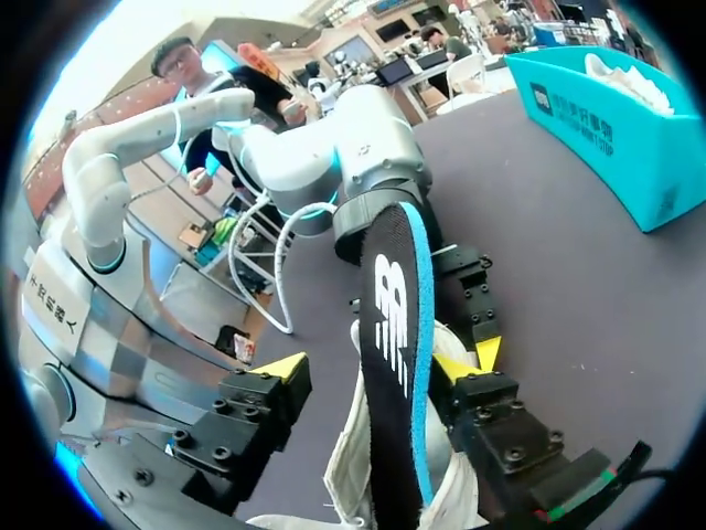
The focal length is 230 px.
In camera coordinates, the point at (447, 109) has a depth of 133.6 centimetres.
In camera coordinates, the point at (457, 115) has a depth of 48.9 centimetres.
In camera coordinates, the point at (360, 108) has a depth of 23.4 centimetres.
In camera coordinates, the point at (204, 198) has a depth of 209.1 centimetres.
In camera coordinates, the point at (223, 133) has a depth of 41.2 centimetres.
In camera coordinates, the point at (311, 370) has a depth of 29.7 centimetres.
